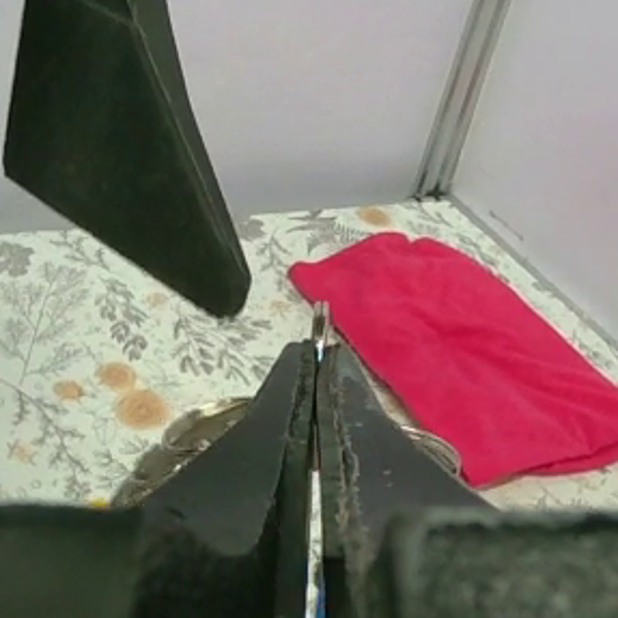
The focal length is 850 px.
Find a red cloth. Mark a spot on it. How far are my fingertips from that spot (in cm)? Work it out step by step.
Where the fingertips would meet: at (320, 362), depth ≈ 14.9 cm
Red cloth: at (481, 371), depth ≈ 71.3 cm
Ahead = object depth − fingertip depth = 71.3 − 14.9 = 56.4 cm
Right of the fingertips ≈ 13.3 cm
Down from the fingertips ≈ 7.8 cm
Distance = √(ahead² + right² + down²) = √(56.4² + 13.3² + 7.8²) = 58.5 cm
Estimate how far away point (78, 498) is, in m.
0.532
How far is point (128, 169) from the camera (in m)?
0.183
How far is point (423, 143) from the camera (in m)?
1.044
